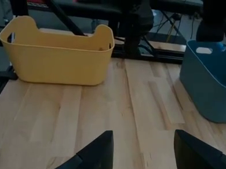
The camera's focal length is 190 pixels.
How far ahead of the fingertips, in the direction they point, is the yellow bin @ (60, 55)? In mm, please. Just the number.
365
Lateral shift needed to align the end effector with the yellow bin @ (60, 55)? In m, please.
left 0.159
